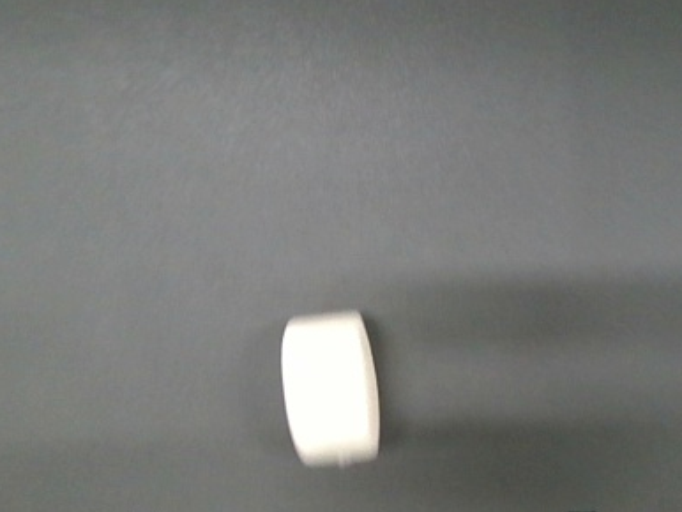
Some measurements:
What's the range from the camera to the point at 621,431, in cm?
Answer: about 30.0 cm
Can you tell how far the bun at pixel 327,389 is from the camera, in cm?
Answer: about 28.0 cm
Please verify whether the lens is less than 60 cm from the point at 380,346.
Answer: yes
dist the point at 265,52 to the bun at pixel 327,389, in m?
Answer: about 0.145 m
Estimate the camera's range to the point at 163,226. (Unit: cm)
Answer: about 31.2 cm
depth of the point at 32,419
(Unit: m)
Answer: about 0.326 m
